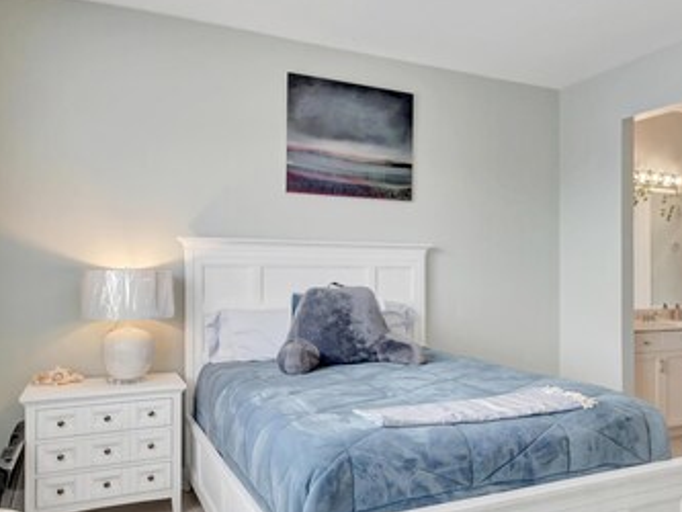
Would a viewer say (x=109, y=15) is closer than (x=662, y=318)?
Yes

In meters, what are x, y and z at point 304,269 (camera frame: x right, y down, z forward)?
(-0.21, 0.08, 4.00)

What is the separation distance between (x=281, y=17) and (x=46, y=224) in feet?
5.48

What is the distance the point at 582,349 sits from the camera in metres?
4.61

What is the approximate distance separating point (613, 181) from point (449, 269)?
1295mm

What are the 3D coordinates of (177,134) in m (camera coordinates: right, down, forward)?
(-0.91, -0.70, 3.79)

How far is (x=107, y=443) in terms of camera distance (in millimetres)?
3224

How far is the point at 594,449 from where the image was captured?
2.18m

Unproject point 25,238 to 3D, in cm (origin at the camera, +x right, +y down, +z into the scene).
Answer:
(-159, -10, 354)

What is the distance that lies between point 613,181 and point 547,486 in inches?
112

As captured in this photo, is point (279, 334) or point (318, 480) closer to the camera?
point (318, 480)

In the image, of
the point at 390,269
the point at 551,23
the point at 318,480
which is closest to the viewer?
the point at 318,480

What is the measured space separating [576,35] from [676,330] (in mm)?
2309

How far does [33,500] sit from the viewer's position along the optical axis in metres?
3.15

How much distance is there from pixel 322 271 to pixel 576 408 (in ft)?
6.77

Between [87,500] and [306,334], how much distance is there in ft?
4.04

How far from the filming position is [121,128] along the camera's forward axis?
3.69 meters

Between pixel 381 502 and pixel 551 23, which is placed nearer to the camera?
pixel 381 502

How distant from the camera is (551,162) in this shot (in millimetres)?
4837

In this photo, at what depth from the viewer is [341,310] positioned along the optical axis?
347 centimetres

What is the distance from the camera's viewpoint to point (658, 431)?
7.65 feet

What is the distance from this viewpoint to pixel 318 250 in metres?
4.04

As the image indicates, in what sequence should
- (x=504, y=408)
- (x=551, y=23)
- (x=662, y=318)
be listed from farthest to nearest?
(x=662, y=318) → (x=551, y=23) → (x=504, y=408)
